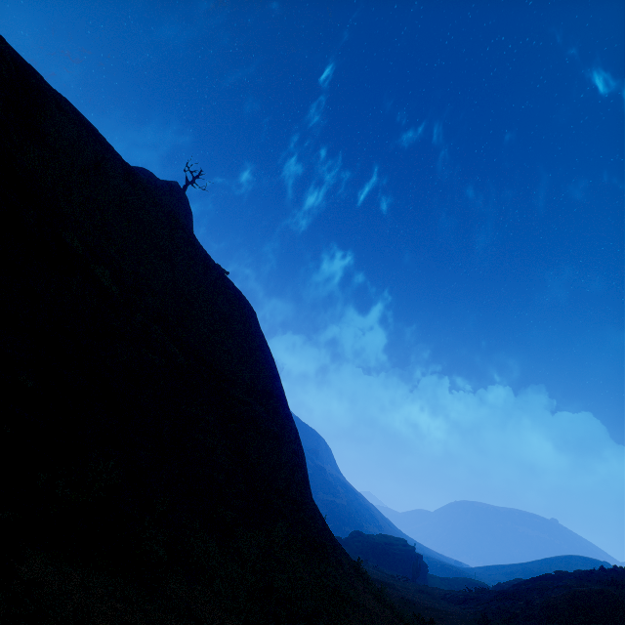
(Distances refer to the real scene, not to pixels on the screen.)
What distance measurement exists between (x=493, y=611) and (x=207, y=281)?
2477 centimetres

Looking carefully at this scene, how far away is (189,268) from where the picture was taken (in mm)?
16172

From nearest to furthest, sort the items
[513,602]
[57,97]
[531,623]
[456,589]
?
[57,97] < [531,623] < [513,602] < [456,589]

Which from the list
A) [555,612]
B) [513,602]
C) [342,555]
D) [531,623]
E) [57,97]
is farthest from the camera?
[513,602]

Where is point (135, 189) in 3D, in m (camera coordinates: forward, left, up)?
(12.74, 7.23, 5.00)

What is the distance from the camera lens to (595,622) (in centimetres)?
1239

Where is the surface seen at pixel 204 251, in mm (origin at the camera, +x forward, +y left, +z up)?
(18281, 6313, 3571)

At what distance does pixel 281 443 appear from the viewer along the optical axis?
13.6 m

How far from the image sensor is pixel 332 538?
1241 cm

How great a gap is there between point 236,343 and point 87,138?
10.2 m

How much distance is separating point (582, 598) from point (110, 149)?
26.3 meters

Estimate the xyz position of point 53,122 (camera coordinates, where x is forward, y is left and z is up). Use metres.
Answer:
(8.21, 6.81, 4.99)

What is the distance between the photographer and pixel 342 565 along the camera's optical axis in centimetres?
1033

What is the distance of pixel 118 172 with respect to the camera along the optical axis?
1160 centimetres

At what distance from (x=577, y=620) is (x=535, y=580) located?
678 inches

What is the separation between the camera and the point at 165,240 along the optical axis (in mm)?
14133

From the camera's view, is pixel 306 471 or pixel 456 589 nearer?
pixel 306 471

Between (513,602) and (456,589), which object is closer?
(513,602)

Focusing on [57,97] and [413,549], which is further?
[413,549]

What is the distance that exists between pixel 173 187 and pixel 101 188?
50.5ft

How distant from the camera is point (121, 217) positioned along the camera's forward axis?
38.0 ft

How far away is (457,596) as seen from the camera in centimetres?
2467

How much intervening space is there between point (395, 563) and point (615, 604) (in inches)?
1997
